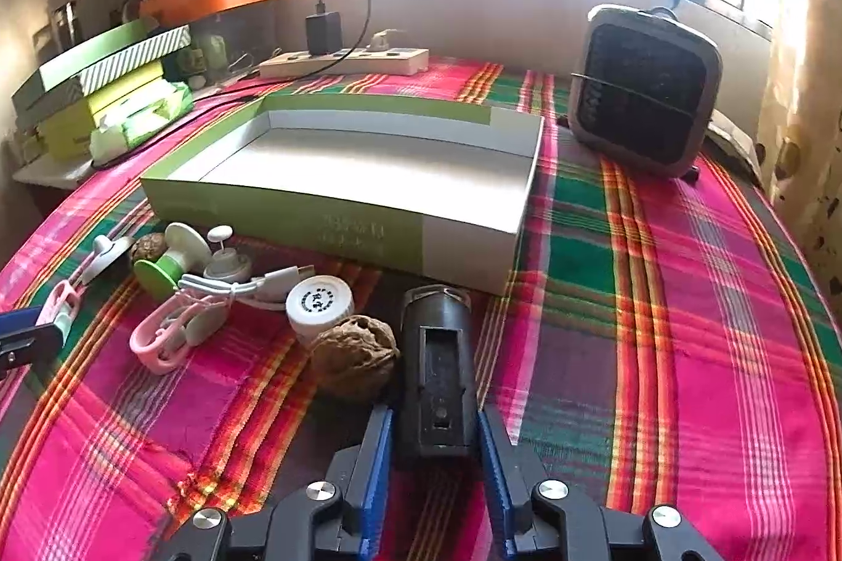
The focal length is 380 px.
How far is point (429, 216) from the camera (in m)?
0.148
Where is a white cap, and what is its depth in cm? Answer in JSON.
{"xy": [318, 305], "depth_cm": 14.1}
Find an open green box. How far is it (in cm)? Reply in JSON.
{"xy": [342, 169], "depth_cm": 23.7}
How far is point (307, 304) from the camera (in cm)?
14.0
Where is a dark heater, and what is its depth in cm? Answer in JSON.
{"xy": [643, 89], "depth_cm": 21.1}
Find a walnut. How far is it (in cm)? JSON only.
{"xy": [354, 357], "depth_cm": 11.7}
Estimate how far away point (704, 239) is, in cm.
20.9
